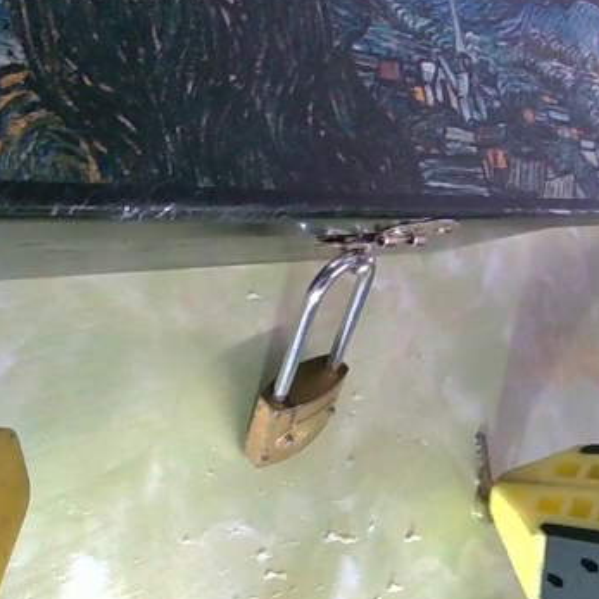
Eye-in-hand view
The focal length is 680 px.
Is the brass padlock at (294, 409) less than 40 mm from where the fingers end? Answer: no
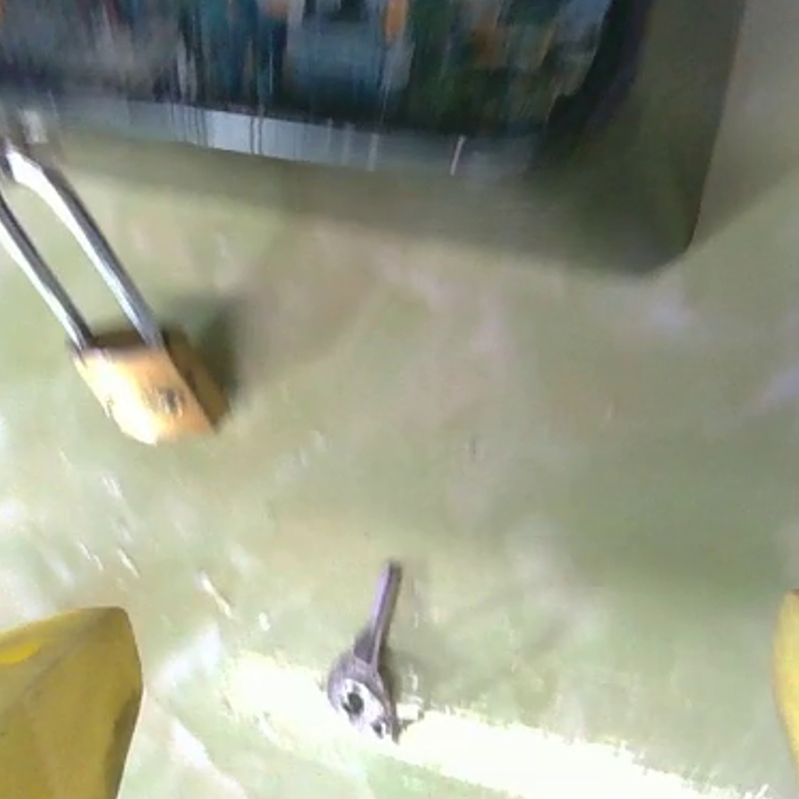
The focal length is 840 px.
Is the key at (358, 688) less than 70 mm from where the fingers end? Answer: no
